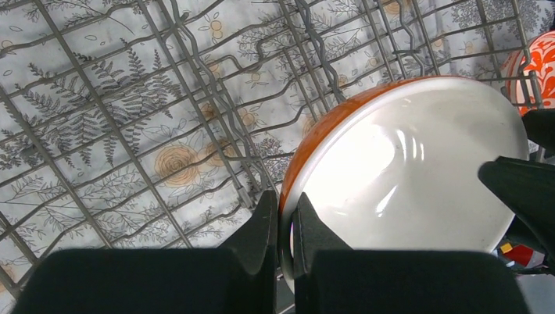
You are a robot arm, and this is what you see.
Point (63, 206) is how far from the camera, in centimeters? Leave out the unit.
30.0

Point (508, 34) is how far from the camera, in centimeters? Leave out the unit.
40.5

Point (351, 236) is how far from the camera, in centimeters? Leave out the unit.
17.5

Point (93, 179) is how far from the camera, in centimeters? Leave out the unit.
30.3

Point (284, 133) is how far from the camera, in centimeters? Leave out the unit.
34.4

